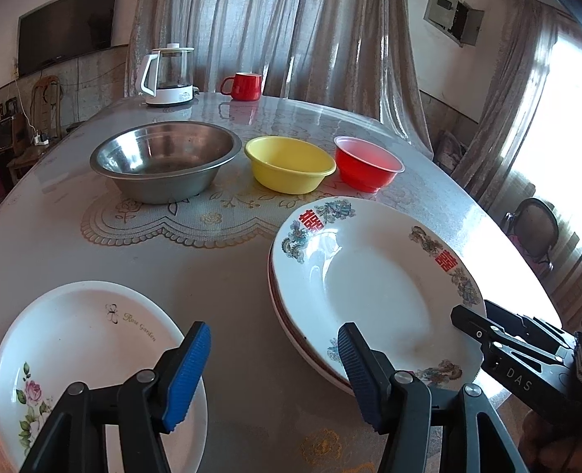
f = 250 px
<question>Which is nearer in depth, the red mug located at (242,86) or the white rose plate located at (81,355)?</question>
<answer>the white rose plate</answer>
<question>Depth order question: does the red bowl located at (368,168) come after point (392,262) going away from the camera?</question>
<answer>yep</answer>
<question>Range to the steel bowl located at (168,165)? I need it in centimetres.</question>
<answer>about 28.9 centimetres</answer>
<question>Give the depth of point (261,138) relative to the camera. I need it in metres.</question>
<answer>about 0.328 metres</answer>
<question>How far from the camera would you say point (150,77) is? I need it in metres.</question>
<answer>about 0.471 metres</answer>
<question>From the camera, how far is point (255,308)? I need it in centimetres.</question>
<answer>about 18.1 centimetres</answer>
